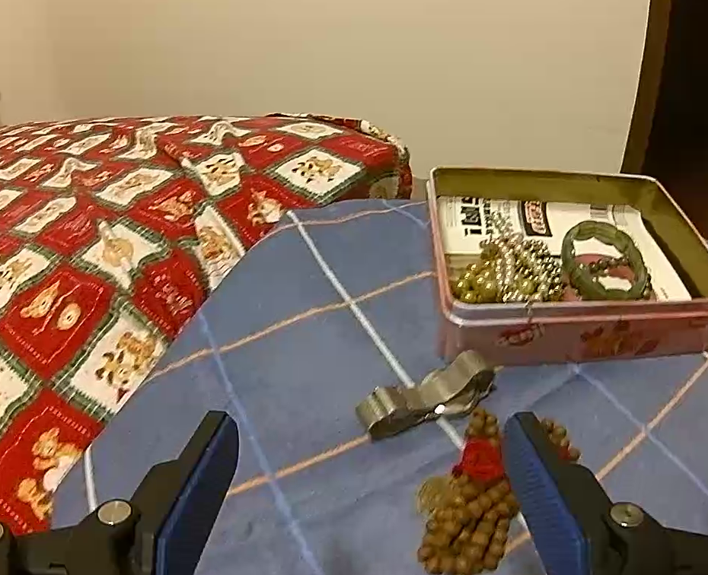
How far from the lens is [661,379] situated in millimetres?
240

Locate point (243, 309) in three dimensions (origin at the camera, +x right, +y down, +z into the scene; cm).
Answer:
(-7.0, 1.4, 29.4)

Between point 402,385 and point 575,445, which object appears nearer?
point 575,445

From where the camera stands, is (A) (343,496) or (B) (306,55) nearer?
(A) (343,496)

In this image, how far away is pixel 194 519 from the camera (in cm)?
8.2

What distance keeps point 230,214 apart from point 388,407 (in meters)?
0.260

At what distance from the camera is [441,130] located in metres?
1.393

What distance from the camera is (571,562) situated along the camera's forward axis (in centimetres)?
6.6

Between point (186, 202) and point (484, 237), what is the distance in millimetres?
272

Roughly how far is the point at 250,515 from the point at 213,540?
0.021 m

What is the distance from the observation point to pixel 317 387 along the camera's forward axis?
25.2 cm

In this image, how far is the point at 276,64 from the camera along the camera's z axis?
56.53 inches

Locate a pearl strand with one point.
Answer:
(505, 274)

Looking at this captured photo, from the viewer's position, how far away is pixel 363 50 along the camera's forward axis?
131.3 cm

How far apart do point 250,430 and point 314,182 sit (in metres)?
0.289

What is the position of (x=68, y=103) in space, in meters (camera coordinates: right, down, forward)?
(-1.421, -0.917, 1.879)

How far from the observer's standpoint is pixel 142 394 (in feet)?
0.802

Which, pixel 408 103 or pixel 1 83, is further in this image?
pixel 1 83
